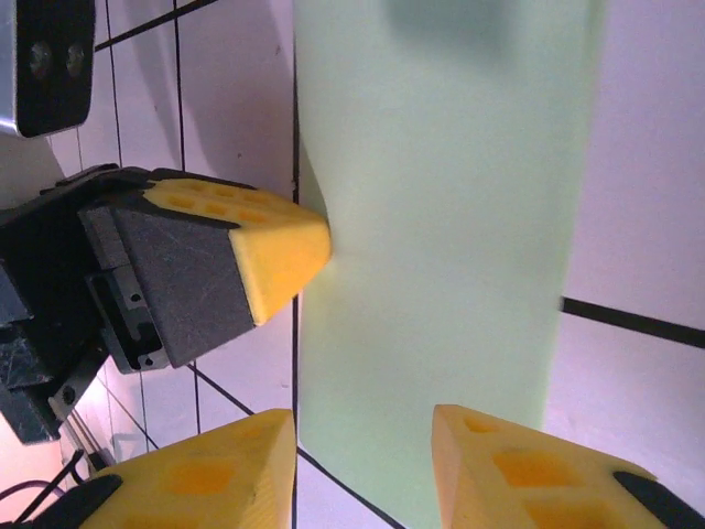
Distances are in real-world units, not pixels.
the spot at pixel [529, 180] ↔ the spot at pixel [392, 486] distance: 119 millimetres
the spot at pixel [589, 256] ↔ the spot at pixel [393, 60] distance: 80 millimetres
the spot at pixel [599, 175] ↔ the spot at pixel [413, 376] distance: 82 millimetres
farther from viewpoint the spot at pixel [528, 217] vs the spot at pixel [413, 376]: the spot at pixel [413, 376]
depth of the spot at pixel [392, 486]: 160 millimetres
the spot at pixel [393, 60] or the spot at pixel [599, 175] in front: the spot at pixel [599, 175]
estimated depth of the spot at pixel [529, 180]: 108 millimetres
